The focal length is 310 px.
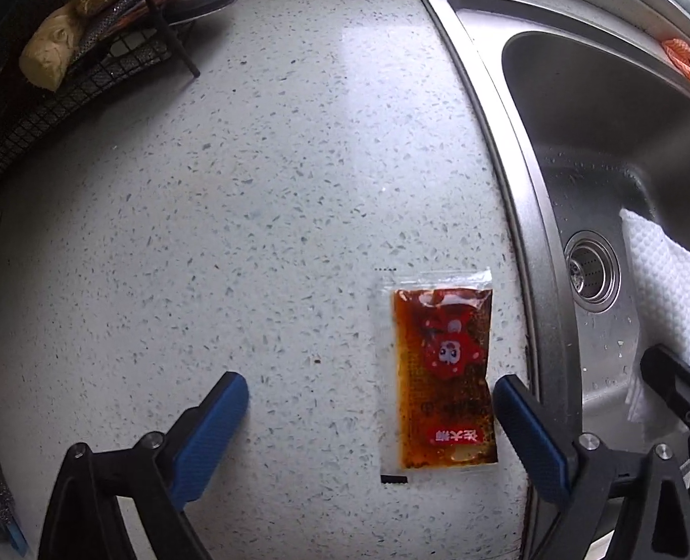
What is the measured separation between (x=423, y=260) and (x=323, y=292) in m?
0.04

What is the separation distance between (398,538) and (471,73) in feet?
0.69

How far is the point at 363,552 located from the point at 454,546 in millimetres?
38

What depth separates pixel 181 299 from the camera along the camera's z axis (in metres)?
0.11

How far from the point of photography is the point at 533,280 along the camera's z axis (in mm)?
101

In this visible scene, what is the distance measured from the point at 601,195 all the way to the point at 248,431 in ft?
1.45

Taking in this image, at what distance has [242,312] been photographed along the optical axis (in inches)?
4.37

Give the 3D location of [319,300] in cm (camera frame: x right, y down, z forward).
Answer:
(-0.9, 0.7, 10.9)

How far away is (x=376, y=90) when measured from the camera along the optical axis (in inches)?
4.84

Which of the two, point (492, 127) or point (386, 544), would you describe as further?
point (492, 127)

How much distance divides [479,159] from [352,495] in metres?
0.14

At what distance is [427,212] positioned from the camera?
0.11 m

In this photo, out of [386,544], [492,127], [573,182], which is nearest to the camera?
[386,544]

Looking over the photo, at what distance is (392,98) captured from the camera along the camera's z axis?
0.12 metres

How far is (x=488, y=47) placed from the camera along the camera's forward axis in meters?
0.12

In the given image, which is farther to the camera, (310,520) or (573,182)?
(573,182)

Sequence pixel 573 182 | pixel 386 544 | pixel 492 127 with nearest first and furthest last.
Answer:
1. pixel 386 544
2. pixel 492 127
3. pixel 573 182

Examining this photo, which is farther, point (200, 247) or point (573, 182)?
point (573, 182)

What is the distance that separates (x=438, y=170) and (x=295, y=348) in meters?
0.09

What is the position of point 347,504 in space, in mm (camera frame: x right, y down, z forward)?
(-1, 84, 94)

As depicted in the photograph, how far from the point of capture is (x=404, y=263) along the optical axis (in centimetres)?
10.8

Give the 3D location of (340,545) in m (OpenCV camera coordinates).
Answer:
(-0.004, 0.106, 0.090)

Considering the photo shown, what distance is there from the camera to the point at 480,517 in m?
0.09
